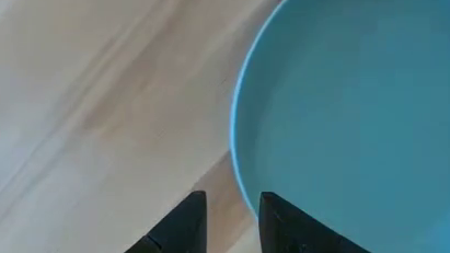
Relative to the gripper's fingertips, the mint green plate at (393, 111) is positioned 0.101 m to the right, 0.004 m up and 0.106 m forward.
